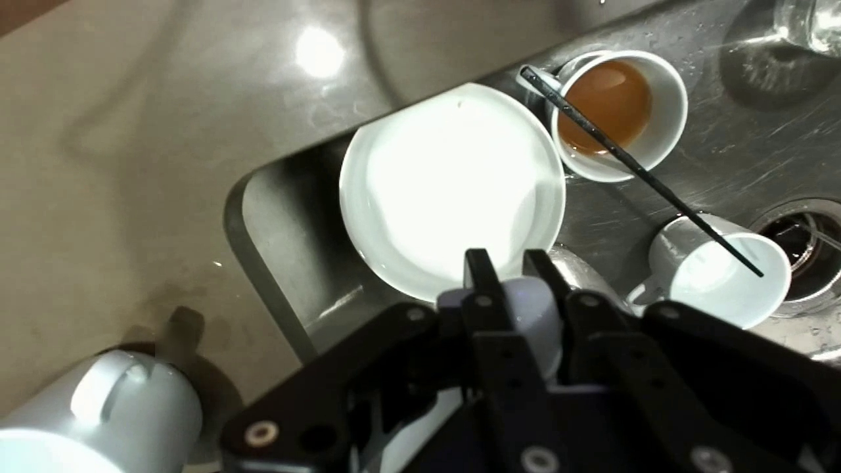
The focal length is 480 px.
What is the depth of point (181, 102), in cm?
21.7
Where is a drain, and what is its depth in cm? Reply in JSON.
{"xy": [817, 275], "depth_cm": 43.8}
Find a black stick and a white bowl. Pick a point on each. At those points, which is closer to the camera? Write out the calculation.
Black stick: pixel (647, 177), depth ≈ 33.1 cm
White bowl: pixel (453, 182), depth ≈ 38.6 cm
Depths: 33.1 < 38.6
Closer: black stick
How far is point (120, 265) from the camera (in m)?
0.253
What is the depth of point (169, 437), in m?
0.246
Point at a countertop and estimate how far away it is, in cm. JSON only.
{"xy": [164, 164], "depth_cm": 23.0}
